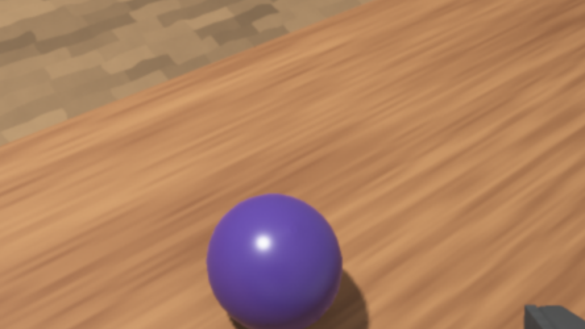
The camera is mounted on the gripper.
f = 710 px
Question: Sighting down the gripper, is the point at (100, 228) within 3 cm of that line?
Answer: no

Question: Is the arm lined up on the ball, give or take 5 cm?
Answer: yes

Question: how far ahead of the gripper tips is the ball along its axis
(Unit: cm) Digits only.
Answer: 6.9

